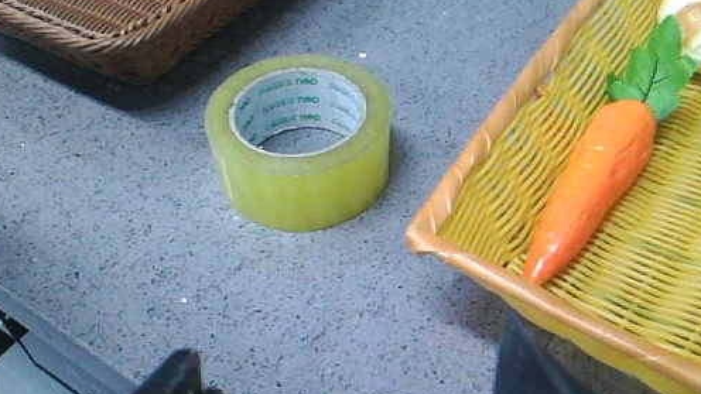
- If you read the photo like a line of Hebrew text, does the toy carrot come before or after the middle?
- before
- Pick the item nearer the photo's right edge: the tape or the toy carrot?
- the toy carrot
